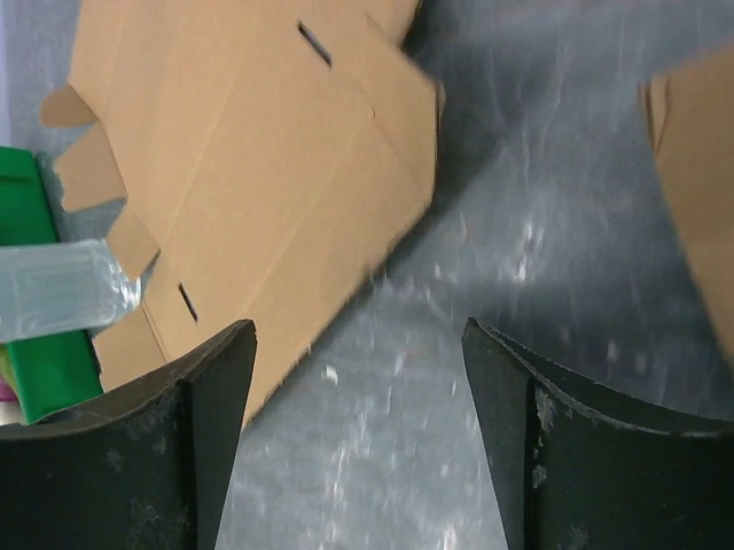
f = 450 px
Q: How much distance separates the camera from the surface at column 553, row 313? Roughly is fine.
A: 14 cm
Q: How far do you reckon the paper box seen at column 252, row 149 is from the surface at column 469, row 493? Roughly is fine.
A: 18 cm
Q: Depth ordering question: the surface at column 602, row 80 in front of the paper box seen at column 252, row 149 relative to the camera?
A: yes
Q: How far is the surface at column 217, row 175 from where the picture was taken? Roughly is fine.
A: 25 cm
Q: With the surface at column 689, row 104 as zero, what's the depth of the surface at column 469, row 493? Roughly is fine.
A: 7 cm
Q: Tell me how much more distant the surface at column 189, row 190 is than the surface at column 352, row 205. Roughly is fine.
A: 9 cm
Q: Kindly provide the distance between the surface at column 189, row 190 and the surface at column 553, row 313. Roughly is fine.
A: 22 cm
